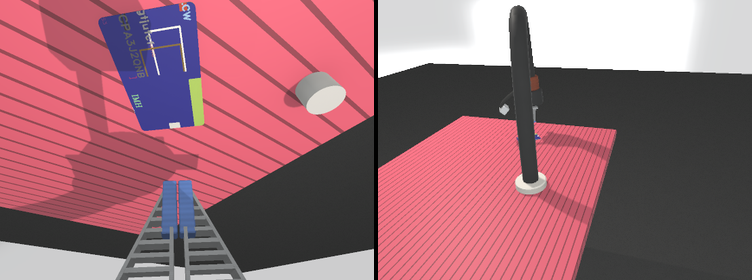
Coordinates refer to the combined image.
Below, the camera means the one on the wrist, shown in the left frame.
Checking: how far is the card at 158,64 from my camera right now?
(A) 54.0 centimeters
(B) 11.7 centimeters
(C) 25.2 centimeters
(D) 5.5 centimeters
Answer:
(B)
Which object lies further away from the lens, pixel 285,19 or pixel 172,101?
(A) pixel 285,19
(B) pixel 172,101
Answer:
(B)
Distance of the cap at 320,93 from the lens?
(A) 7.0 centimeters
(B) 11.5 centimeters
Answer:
(B)
